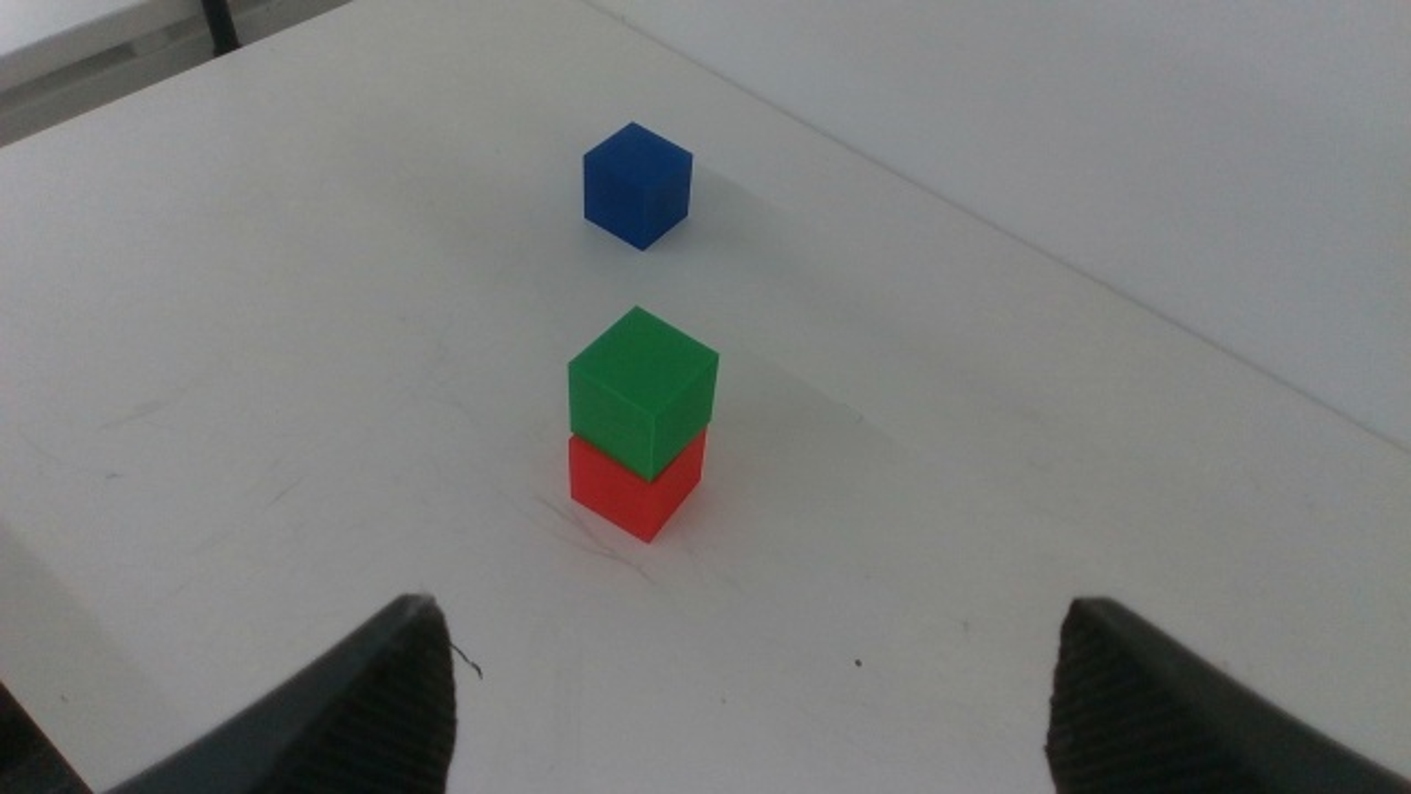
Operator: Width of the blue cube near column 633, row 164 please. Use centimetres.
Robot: I'd say 7.9 centimetres.
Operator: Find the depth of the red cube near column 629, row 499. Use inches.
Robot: Close to 19.6 inches.
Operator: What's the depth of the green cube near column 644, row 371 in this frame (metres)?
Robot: Somewhere near 0.447 metres.
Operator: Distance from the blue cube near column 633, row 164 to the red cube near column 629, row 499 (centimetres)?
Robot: They're about 24.1 centimetres apart.
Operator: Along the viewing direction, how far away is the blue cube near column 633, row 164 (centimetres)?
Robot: Estimated at 63.4 centimetres.
